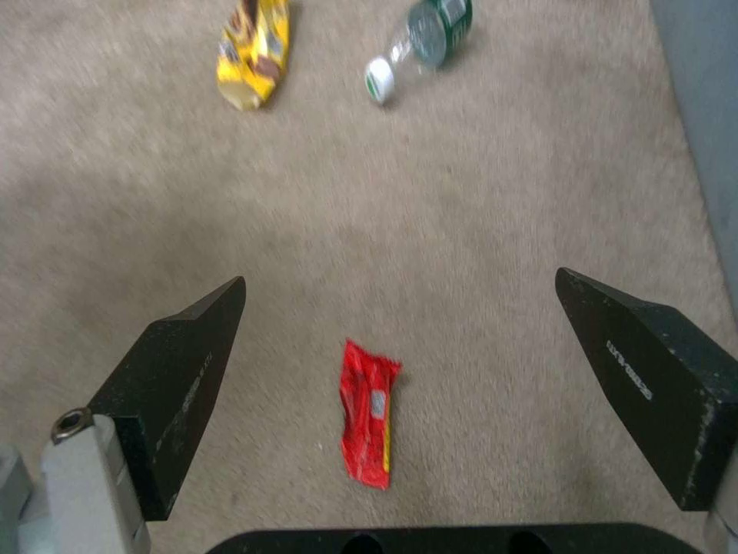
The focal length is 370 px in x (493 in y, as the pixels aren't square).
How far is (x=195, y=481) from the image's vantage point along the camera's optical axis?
25.8 centimetres

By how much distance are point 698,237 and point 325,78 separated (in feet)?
1.355

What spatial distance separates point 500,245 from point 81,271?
38.7 cm

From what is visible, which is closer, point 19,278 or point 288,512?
point 288,512

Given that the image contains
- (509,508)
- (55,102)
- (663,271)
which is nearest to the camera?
(509,508)

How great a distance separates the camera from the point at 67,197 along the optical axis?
382 mm

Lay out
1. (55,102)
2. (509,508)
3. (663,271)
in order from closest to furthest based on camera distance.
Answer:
(509,508) → (663,271) → (55,102)

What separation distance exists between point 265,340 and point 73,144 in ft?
1.031

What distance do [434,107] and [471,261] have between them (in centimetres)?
16.8

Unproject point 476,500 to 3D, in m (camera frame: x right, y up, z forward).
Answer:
(0.072, -0.114, 0.252)

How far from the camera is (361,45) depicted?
49.2 centimetres

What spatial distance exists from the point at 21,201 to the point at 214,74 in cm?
23.1

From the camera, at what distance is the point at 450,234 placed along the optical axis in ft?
1.161

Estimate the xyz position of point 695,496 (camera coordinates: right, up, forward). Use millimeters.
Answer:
(68, -35, 77)

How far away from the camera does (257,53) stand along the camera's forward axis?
451 millimetres

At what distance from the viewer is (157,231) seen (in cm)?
35.8

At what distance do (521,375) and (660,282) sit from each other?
0.509 feet

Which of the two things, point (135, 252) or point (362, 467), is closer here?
point (362, 467)

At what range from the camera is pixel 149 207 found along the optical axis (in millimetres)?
372

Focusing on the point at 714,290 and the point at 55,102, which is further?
the point at 55,102

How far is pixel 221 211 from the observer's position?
368mm

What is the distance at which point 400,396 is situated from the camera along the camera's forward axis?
0.939 feet

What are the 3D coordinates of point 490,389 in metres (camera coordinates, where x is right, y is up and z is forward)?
(0.092, -0.066, 0.287)
